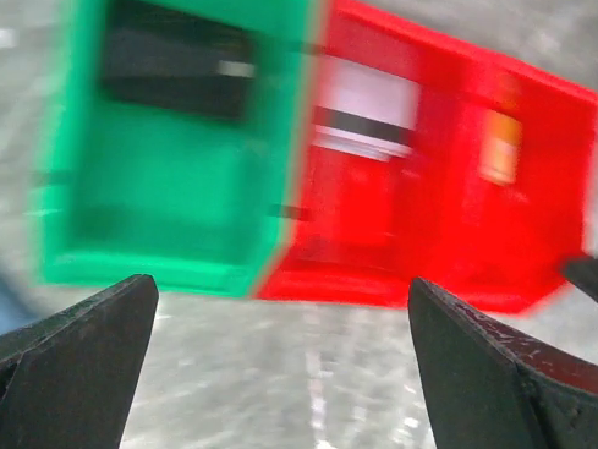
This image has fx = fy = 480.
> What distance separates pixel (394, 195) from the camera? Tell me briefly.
Around 0.371 m.
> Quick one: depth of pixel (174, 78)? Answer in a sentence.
Its depth is about 0.283 m.
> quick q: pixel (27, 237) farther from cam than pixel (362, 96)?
No.
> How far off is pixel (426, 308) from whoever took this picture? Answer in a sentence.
It's 0.130 m away.
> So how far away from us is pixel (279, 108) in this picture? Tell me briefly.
About 0.273 m.
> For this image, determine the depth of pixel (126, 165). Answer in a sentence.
It's roughly 0.297 m from the lens.
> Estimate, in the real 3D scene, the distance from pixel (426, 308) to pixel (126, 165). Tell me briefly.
Just about 0.227 m.
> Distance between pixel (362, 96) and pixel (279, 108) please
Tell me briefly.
Approximately 0.091 m.
